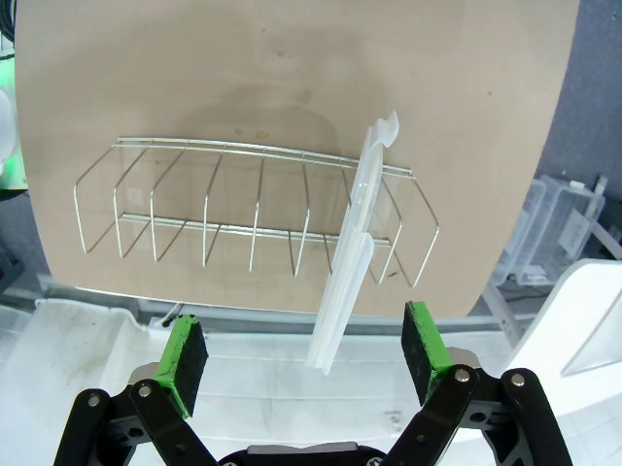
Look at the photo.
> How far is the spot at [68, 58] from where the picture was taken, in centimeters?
Estimated at 25.4 centimeters.
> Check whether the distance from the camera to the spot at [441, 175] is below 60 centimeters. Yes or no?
Yes
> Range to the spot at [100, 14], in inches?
Somewhere near 9.3 inches.
